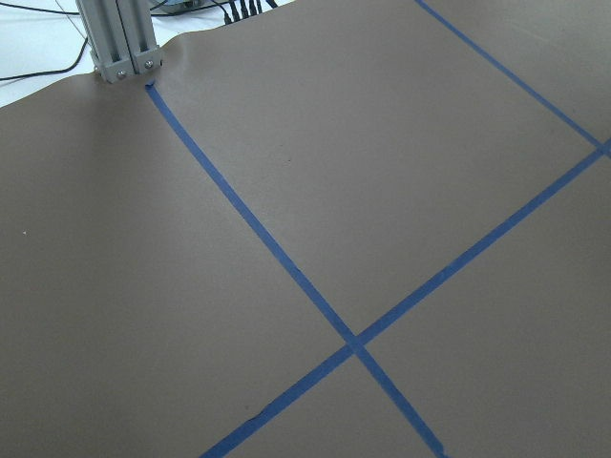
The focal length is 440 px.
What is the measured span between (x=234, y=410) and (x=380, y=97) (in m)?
0.37

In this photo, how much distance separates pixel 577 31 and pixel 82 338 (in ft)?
2.40

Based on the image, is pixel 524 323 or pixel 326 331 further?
pixel 524 323

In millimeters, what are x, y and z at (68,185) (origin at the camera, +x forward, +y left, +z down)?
(412, 221, -42)

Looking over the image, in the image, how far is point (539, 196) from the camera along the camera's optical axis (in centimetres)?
47.1

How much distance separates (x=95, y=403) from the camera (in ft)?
1.06

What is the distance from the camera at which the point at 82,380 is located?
1.083ft

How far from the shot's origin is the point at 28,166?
41.7cm

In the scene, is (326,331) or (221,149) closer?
(326,331)

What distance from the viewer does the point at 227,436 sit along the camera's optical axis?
0.32 metres

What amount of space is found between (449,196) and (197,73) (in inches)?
12.17

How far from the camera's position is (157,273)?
1.244 ft

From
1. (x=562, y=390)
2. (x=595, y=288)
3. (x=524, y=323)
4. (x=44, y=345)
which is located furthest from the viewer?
(x=595, y=288)

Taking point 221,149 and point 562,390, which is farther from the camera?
point 221,149

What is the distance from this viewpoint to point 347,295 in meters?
0.39

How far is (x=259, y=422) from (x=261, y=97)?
13.21 inches

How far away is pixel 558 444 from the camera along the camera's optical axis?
1.135 feet

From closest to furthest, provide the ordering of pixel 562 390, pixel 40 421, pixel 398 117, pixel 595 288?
pixel 40 421 < pixel 562 390 < pixel 595 288 < pixel 398 117

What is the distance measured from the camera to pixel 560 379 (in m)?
0.37

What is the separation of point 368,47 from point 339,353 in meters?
0.39

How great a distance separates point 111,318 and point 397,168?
0.31m

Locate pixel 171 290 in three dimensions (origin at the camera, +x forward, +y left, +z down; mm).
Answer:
(373, 113, 50)

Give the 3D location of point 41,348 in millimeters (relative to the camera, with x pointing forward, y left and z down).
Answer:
(338, 202, 90)
